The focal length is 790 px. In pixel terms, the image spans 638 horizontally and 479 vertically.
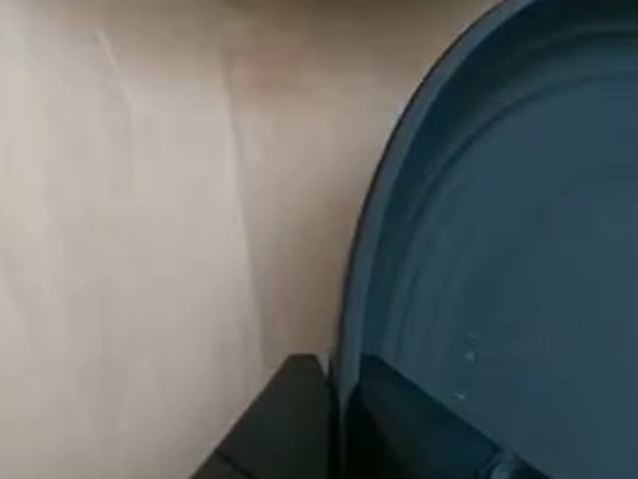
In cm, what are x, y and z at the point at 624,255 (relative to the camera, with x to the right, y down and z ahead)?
(5.9, 0.3, 15.7)

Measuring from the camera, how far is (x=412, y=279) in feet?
0.437

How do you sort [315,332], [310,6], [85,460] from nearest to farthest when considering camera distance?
[85,460] < [315,332] < [310,6]

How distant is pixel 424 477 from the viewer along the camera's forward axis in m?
0.070

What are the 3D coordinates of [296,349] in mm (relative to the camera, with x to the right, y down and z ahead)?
(-4, 18, 130)

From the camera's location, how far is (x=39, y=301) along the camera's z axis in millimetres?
117

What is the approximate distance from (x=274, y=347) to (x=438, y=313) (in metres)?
0.029

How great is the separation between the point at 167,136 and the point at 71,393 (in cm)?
4.8

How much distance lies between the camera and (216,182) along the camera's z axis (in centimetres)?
13.6

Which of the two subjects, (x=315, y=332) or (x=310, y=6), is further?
(x=310, y=6)

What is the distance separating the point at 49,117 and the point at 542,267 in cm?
9.2

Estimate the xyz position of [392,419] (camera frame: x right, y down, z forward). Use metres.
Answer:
(0.008, 0.019, 0.084)

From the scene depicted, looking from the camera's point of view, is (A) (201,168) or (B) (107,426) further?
(A) (201,168)

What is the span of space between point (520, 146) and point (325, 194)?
0.039m

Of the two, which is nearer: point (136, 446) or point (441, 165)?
point (136, 446)

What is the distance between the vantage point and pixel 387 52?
16.3cm

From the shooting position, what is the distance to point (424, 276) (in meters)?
0.135

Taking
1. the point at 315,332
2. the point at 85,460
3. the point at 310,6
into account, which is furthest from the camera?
the point at 310,6

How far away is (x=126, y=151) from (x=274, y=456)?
0.074 m

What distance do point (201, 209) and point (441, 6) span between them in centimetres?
7.7

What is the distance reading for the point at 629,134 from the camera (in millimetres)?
164

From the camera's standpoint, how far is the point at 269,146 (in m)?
0.143

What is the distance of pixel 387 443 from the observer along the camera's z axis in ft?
0.259
